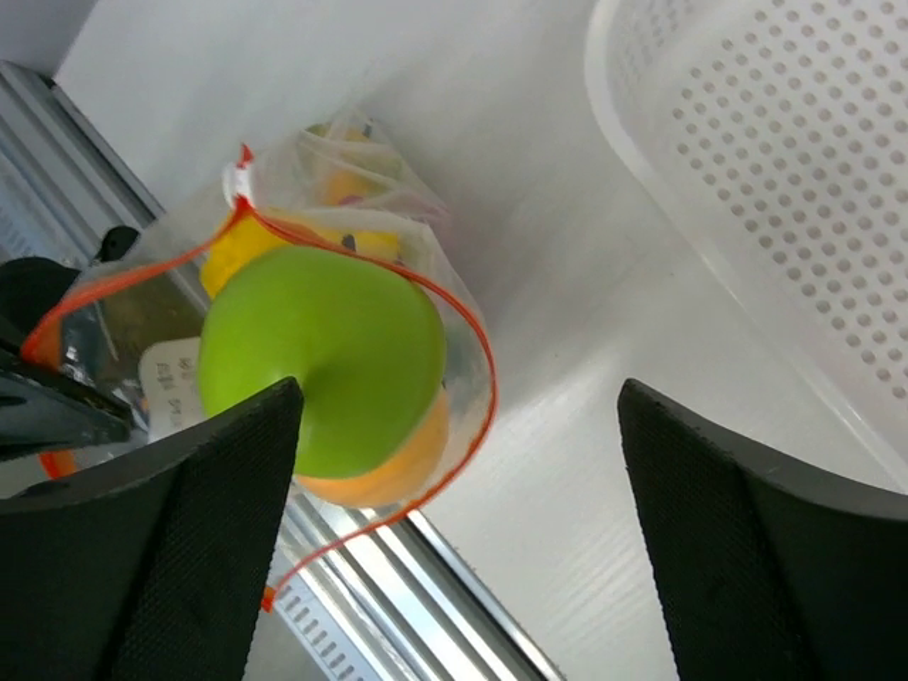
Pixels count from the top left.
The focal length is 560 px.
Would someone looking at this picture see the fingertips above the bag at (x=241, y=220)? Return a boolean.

False

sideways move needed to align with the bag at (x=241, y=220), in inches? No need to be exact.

left by 3

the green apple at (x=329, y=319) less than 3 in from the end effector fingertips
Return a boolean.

True

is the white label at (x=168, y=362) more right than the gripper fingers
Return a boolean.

False

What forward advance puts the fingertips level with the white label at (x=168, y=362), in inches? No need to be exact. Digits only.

2

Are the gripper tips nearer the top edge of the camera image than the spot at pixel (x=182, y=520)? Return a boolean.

True

